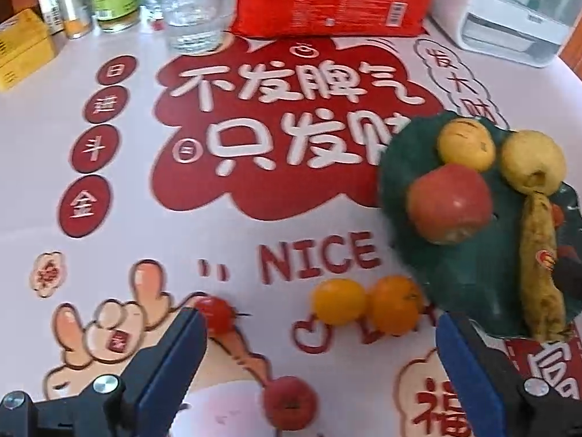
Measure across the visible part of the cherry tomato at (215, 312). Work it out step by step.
Physical span ≈ 2.7 cm
Endpoints: (207, 296), (227, 333)
Span in pixels = sqrt((227 - 207)^2 + (333 - 296)^2) = 42 px
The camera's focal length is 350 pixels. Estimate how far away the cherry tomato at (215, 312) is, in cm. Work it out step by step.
Depth = focal length * physical span / span in pixels = 350 * 2.7 / 42 = 22.5 cm
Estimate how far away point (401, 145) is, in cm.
30.7
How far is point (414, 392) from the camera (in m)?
0.219
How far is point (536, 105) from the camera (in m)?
0.446
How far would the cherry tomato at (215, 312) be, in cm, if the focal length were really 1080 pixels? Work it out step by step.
Depth = focal length * physical span / span in pixels = 1080 * 2.7 / 42 = 69.4 cm
